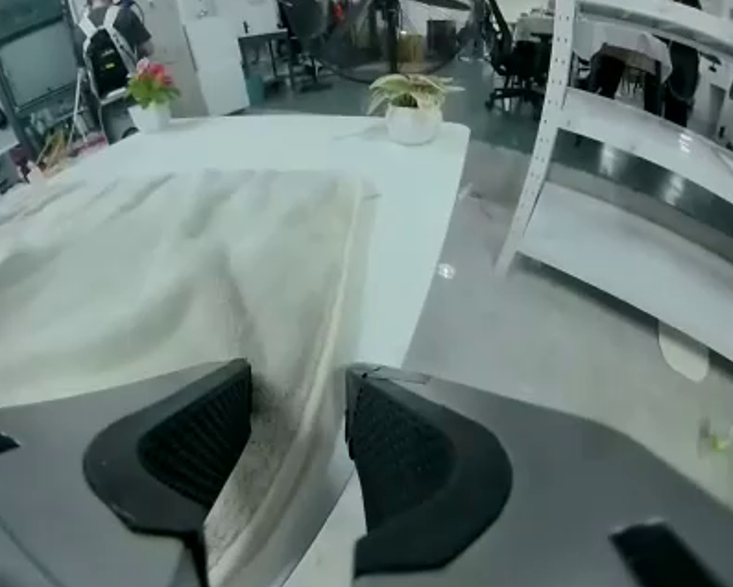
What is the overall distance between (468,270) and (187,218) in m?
1.102

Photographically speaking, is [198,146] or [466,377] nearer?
[198,146]

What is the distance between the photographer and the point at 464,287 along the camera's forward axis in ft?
3.589

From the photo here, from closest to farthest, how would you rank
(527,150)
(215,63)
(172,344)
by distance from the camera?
(172,344)
(527,150)
(215,63)

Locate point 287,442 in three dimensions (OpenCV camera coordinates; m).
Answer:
(-0.028, 0.059, 0.103)

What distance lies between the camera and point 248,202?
0.204m

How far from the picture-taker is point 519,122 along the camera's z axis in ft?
5.354

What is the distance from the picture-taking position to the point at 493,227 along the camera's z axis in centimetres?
129.7

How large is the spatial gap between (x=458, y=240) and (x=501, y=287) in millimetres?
281

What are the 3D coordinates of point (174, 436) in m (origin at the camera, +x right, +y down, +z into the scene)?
(-0.051, 0.044, 0.066)

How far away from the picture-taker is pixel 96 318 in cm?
12.3

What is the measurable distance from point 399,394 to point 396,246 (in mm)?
104

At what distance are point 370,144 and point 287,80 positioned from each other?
383.5cm

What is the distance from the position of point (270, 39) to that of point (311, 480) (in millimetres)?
3709

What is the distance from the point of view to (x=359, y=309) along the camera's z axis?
5.72 inches

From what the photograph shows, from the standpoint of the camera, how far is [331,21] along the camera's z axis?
2.793 m

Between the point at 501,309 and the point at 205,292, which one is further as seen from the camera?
the point at 501,309

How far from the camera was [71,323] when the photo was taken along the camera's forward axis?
11.8cm

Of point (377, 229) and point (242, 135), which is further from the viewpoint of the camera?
point (242, 135)

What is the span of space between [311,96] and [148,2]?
73.08 inches

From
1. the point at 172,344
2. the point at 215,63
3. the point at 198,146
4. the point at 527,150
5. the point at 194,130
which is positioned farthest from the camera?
the point at 215,63

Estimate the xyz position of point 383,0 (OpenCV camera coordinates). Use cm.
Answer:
(12.9, -103.0, 68.3)

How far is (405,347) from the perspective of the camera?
5.23 inches
